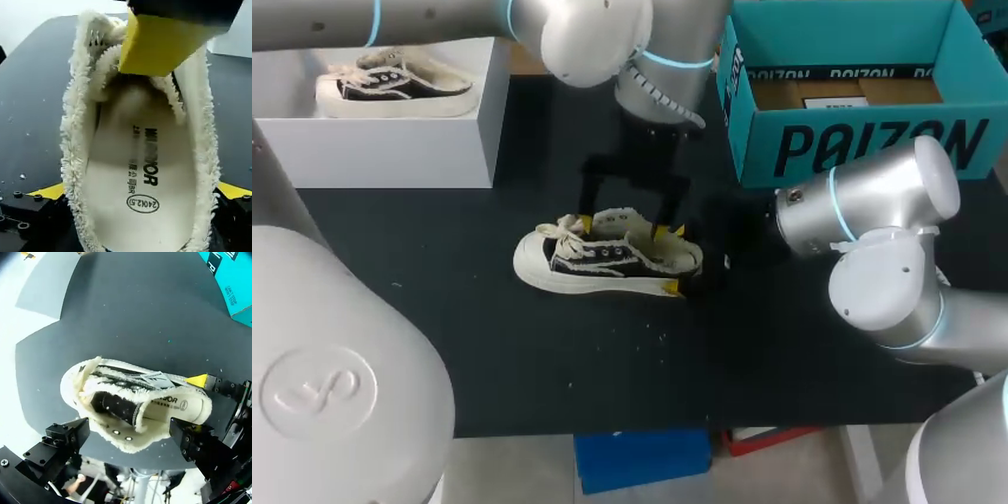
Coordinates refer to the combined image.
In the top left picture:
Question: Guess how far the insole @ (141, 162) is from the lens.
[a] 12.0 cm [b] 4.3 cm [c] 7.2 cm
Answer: a

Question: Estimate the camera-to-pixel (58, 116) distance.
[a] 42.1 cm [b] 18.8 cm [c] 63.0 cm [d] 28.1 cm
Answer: b

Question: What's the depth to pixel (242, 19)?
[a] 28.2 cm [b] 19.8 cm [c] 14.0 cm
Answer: a

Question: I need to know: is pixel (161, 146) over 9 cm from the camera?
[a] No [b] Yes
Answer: b

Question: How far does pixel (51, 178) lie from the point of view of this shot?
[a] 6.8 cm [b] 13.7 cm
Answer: b

